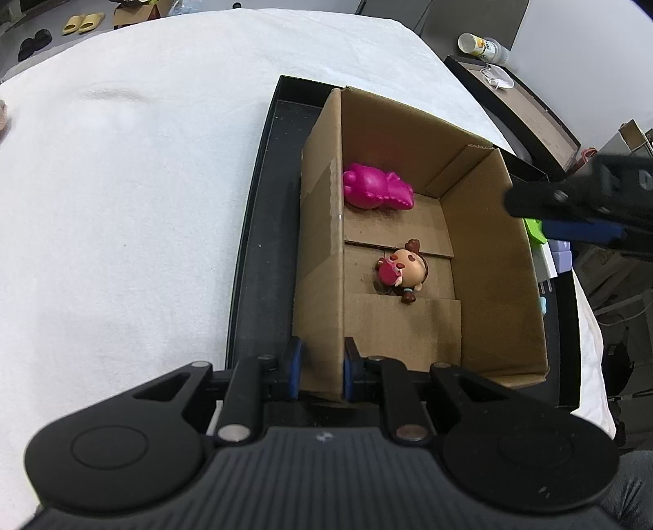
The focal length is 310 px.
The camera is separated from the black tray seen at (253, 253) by 9.0 in.
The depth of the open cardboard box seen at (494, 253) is 8.5 in.
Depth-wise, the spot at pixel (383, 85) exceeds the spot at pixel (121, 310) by 7.3 in.
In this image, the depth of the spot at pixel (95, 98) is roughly 9.5 in.
